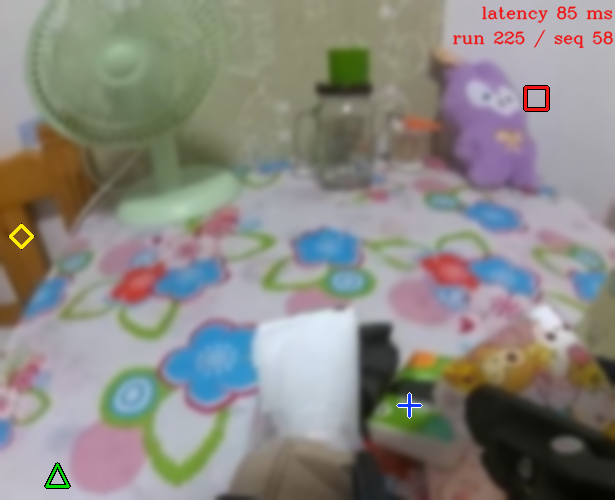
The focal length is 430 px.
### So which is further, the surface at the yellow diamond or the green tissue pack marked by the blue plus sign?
surface at the yellow diamond

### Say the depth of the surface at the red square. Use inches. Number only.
26.3

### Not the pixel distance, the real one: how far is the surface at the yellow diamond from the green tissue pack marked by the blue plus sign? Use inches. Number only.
27.6

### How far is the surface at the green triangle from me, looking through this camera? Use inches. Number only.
8.4

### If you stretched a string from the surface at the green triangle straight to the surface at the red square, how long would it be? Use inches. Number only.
33.1

